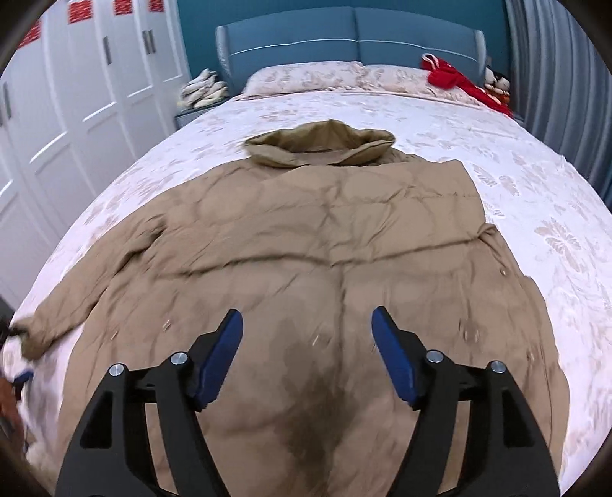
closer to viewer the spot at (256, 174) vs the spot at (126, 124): spot at (256, 174)
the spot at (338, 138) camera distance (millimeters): 394
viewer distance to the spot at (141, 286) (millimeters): 218
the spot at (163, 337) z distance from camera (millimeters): 174
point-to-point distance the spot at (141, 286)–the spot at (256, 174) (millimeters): 239
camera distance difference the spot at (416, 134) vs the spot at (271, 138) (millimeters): 110
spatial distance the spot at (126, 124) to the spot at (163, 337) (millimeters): 1570
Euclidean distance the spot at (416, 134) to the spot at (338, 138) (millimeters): 267
